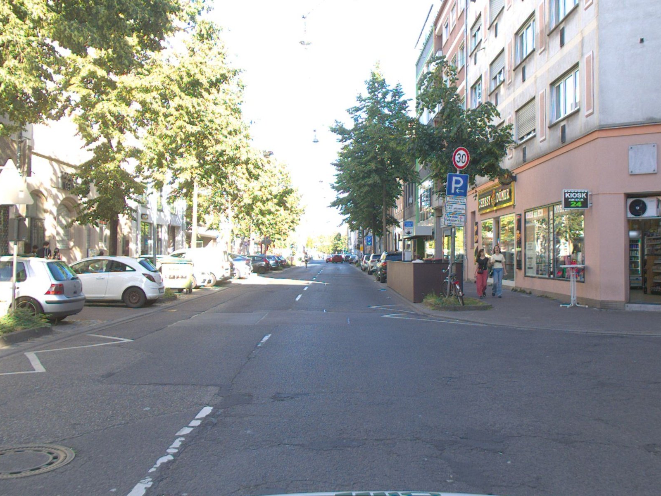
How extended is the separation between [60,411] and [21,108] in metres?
9.04

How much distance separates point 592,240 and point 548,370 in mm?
9775

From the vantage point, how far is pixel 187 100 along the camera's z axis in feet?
70.5

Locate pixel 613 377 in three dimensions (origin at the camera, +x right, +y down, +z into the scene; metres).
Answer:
(3.72, 1.62, 8.66)

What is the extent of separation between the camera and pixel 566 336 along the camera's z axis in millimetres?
13238

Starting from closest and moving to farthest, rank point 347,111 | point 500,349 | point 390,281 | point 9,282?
point 500,349 < point 9,282 < point 390,281 < point 347,111

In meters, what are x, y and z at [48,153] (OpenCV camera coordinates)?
(-12.26, -3.90, 29.39)

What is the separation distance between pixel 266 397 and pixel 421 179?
46.2 metres

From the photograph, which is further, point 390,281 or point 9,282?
point 390,281

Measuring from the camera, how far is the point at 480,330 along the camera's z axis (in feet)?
46.9

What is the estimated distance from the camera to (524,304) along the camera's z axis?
19.6m

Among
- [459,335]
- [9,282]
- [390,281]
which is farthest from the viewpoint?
[390,281]

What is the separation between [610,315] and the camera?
16440 mm

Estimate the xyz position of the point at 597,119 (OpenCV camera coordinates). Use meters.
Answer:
(7.11, -3.25, 17.50)

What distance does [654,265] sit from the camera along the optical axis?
20.9 m

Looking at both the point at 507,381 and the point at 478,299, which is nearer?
the point at 507,381

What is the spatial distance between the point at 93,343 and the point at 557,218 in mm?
14700

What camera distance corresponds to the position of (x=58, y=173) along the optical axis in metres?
30.0

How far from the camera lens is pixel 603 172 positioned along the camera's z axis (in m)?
17.0

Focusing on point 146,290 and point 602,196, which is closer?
point 602,196

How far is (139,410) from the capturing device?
6763 mm

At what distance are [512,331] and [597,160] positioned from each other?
6.09m

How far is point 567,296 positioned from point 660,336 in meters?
6.46
